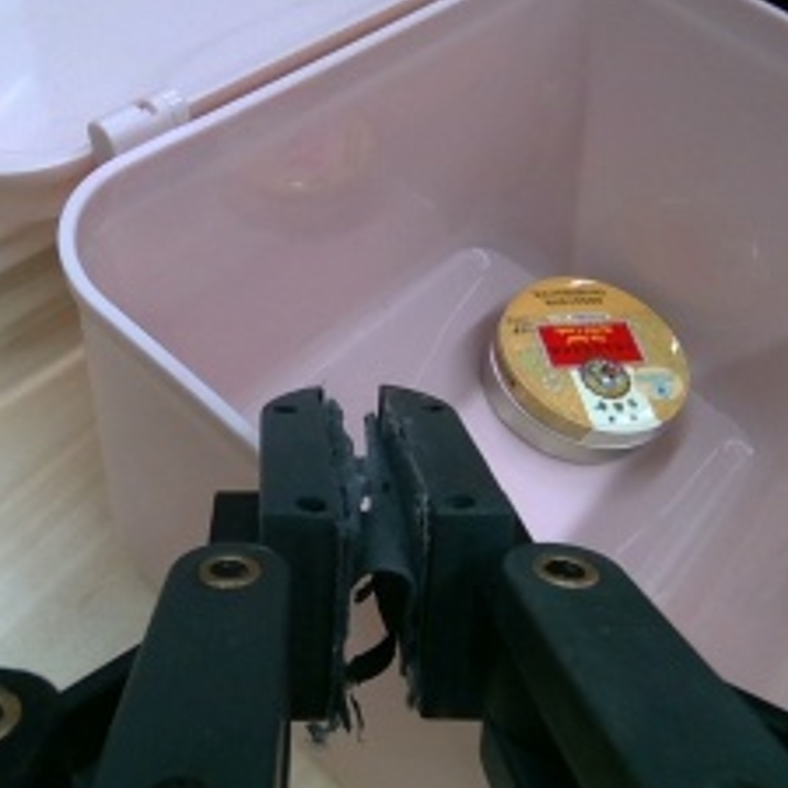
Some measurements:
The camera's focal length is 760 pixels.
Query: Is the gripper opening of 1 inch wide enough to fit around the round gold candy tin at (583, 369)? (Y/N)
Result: N
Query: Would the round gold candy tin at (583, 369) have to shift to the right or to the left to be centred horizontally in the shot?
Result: left
